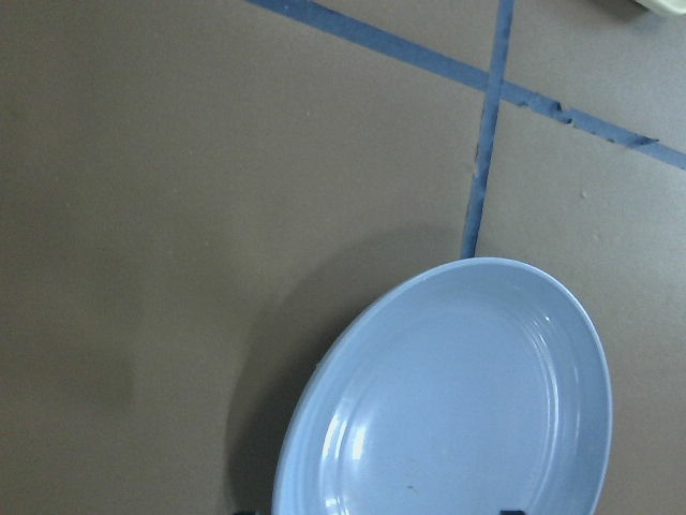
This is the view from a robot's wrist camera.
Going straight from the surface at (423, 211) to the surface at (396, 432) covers 106 millimeters.
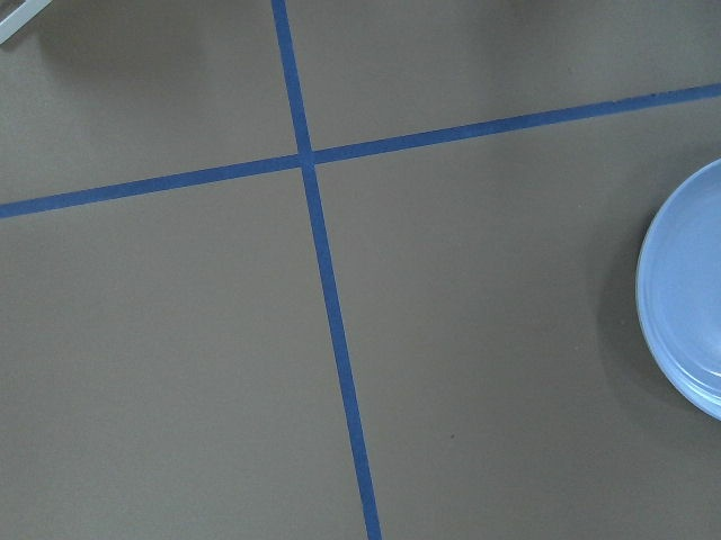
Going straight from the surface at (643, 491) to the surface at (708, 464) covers 53 millimeters.
